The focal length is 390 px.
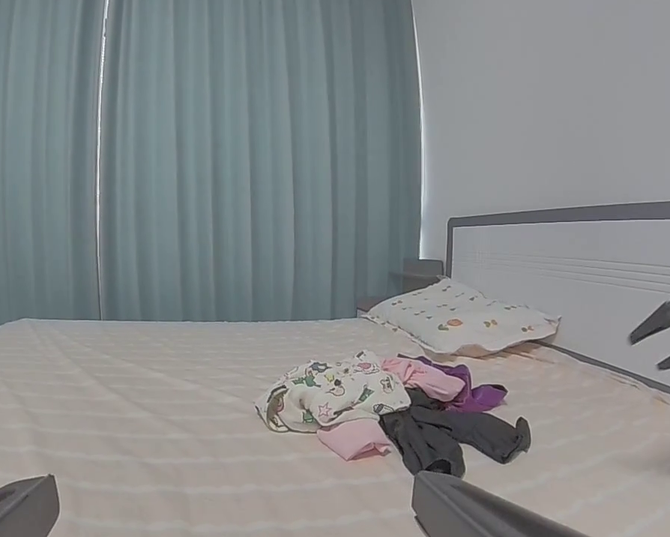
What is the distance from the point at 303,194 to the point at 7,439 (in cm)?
171.3

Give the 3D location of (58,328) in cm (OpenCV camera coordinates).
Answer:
(-105.2, 22.7, 123.6)

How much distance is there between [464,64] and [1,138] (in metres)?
2.323

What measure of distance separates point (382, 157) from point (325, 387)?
1668 millimetres

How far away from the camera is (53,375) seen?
0.756 m

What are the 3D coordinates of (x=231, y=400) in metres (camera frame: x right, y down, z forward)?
(-0.206, 0.273, 0.751)

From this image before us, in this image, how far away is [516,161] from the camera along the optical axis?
4.714 ft

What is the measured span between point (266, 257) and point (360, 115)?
35.96 inches

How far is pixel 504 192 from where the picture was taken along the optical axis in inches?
59.37

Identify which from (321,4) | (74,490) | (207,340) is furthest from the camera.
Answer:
(321,4)

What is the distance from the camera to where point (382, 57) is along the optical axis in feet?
6.790

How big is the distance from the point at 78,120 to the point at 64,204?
0.443 metres

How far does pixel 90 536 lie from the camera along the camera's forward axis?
0.315 metres

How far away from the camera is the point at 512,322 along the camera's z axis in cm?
122.6

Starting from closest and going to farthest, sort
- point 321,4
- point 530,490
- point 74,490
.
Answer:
point 74,490, point 530,490, point 321,4

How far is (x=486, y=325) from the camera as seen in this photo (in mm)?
1213

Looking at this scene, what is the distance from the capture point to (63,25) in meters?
1.535

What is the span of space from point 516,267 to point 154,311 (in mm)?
1623

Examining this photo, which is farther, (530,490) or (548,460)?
(548,460)

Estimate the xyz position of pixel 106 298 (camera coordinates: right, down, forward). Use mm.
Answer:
(-1137, 147, 1717)

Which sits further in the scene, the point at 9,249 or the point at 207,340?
the point at 9,249

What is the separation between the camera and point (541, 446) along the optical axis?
0.624 meters
